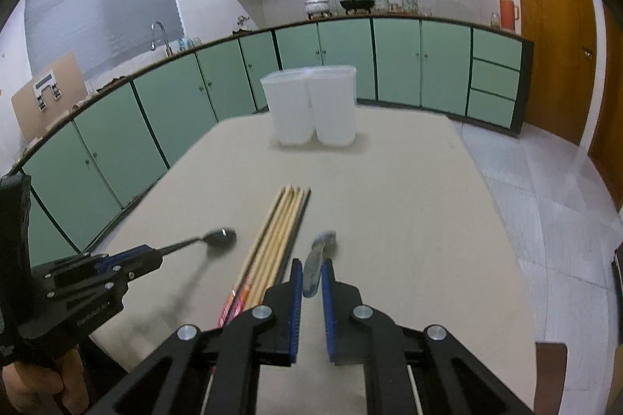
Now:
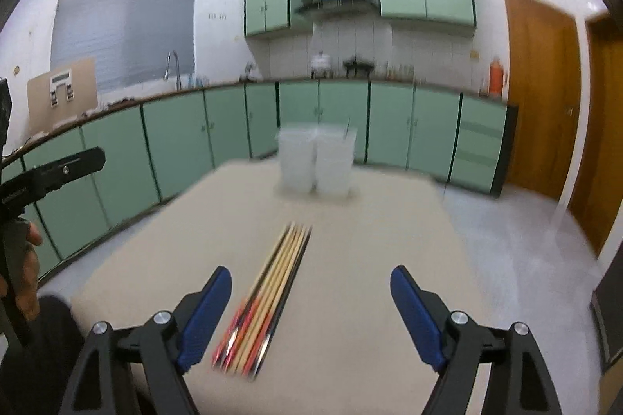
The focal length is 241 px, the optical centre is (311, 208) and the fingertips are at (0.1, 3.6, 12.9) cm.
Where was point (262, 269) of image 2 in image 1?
[256, 239]
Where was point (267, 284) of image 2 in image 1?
[262, 258]
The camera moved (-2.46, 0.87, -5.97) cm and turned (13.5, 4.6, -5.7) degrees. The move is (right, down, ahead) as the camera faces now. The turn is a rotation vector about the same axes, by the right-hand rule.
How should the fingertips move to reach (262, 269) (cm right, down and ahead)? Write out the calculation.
Match in image 1: (256, 239)
Lens distortion: small
Without the rotation = (256, 239) rotated by (-13.5, -4.6, 5.7) degrees = (225, 294)
Shift in x = 225 - 262 = -37 px
Pixels from centre = 225 - 311 = -86 px
Depth = (focal length × move right - pixels from centre × move ahead) / shift = (241 × (-2.46) - (-86) × (-5.97)) / (-37) = (-592.86 - 513.42) / (-37) = -1106.28 / (-37) = 29.9 cm
Right of the camera ≈ -6.4 cm
Down from the camera ≈ 7.9 cm
From the fingertips = (right, down, depth) - fingertips = (-6.4, 7.9, 29.9) - (0.1, 3.6, 12.9) = (-6.5, 4.3, 17.0) cm
Is that point where the fingertips would close? no
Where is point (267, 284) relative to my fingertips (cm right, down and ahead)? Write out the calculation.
Match in image 1: (262, 258)
Lens distortion: small
Without the rotation = (262, 258) rotated by (-13.5, -4.6, 5.7) degrees = (228, 316)
Shift in x = 228 - 267 = -39 px
Pixels from centre = 228 - 311 = -83 px
Depth = (focal length × move right - pixels from centre × move ahead) / shift = (241 × (-2.46) - (-83) × (-5.97)) / (-39) = (-592.86 - 495.51) / (-39) = -1088.37 / (-39) = 27.9 cm
Right of the camera ≈ -5.4 cm
Down from the camera ≈ 9.3 cm
From the fingertips = (right, down, depth) - fingertips = (-5.4, 9.3, 27.9) - (0.1, 3.6, 12.9) = (-5.5, 5.7, 15.0) cm
Is that point where the fingertips would close? no
